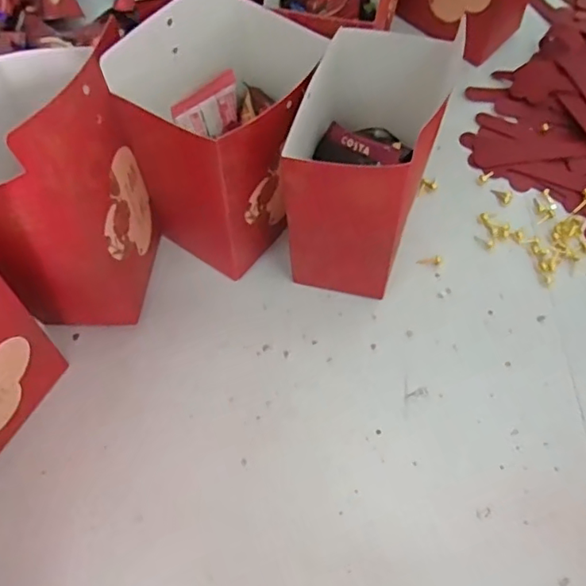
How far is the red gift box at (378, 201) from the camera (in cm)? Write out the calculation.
Edge pixels: (398, 32), (311, 285)
Real size ≈ 17.0 cm
Size in pixels = sqrt((398 - 311)^2 + (285 - 32)^2) = 268 px
Focal length ≈ 550 px
Depth = focal length * real size / size in pixels = 550 * 17.0 / 268 = 34.9 cm
